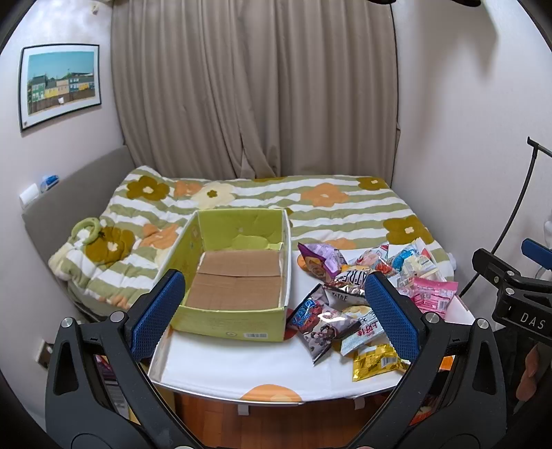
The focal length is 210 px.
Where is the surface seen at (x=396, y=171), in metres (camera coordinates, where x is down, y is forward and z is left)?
(-0.280, 1.385, -0.908)

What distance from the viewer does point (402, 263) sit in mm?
496

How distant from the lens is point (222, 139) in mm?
1394

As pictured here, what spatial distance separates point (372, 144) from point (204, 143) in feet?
4.042

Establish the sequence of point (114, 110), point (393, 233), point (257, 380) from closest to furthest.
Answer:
point (257, 380)
point (393, 233)
point (114, 110)

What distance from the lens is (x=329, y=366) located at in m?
0.338

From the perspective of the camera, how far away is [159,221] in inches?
40.42

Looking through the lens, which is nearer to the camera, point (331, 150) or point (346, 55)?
point (346, 55)

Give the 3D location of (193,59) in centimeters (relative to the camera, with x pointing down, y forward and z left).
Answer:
(-100.3, 107.5, 54.8)

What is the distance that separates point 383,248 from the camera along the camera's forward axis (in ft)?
1.742

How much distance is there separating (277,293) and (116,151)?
1.540 metres

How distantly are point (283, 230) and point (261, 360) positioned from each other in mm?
367

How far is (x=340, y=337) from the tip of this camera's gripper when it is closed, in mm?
331

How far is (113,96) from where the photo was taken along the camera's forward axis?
1.116m

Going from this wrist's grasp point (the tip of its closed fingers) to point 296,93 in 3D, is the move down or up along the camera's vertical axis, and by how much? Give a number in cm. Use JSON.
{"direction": "up", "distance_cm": 78.4}

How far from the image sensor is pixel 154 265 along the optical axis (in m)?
0.840

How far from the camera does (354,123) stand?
1.370 metres

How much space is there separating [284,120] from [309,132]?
19.6 cm

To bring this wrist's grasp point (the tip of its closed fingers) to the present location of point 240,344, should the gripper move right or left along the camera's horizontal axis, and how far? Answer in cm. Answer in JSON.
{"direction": "left", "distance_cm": 7.4}

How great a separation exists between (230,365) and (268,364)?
78mm

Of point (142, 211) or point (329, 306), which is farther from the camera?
point (142, 211)

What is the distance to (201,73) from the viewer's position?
1.142m

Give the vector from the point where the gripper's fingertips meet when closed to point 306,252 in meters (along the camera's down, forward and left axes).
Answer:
(0.077, 0.400, -0.081)

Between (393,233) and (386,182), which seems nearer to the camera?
(393,233)

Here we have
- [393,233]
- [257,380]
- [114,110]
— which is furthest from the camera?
[114,110]

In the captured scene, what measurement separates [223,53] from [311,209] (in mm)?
1143

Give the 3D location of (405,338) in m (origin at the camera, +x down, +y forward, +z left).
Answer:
(0.055, 0.064, -0.055)
